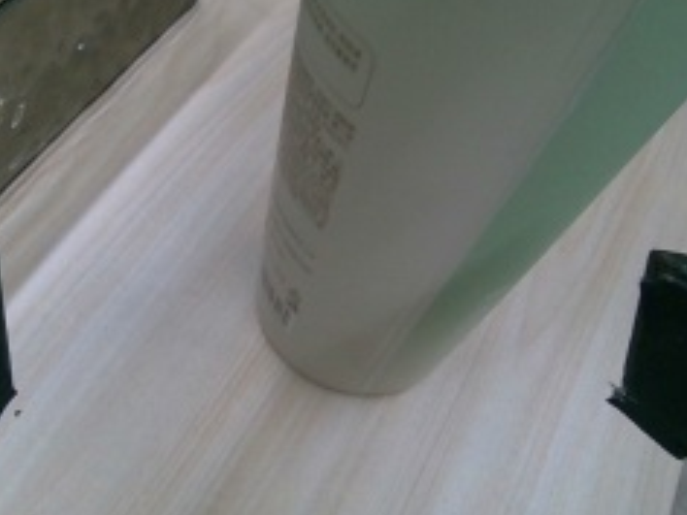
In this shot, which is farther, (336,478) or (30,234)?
(30,234)

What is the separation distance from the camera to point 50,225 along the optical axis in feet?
0.798

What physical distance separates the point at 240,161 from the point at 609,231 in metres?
0.166

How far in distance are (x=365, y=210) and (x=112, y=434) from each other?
12.9 centimetres

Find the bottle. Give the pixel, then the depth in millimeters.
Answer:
[458, 117], 113 millimeters

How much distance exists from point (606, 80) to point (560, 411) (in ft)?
0.564

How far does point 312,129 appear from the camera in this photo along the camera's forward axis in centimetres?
14.1

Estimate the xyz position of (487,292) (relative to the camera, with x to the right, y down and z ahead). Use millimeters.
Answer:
(37, 9, 173)

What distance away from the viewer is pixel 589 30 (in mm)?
94

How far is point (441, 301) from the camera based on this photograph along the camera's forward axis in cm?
17.1

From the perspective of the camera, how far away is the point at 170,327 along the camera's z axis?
23.3 centimetres

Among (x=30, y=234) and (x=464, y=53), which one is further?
(x=30, y=234)

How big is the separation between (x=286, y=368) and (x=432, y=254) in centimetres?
10.2

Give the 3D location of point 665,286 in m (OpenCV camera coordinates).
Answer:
(0.042, 0.004, 0.089)

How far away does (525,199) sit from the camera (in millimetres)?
132

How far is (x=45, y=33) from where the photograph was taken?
0.219 m

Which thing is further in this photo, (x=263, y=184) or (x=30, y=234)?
(x=263, y=184)

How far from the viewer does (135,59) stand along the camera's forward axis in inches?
11.53
